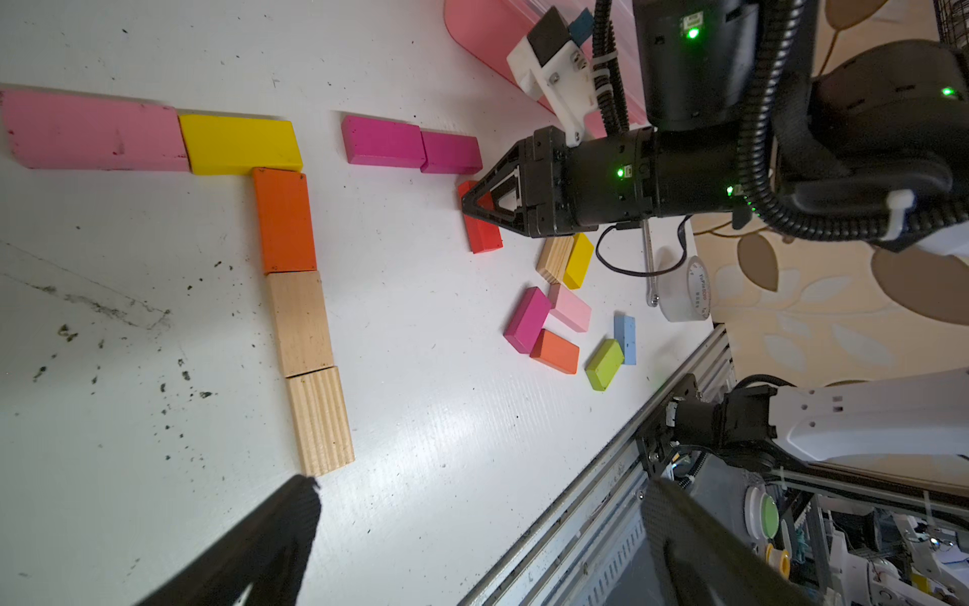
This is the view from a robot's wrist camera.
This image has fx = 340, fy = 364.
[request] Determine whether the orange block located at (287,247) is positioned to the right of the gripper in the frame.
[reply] no
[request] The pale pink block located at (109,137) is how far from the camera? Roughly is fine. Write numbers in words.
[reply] seventeen centimetres
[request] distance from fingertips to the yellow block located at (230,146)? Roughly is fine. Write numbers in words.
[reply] twenty-two centimetres
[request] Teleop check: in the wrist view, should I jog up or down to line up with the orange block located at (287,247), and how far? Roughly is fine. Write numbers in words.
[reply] up by two centimetres
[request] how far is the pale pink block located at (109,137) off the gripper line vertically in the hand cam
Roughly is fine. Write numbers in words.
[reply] up by eight centimetres
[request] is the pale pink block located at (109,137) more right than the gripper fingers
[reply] no
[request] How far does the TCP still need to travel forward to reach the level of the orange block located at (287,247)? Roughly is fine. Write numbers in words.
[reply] fourteen centimetres
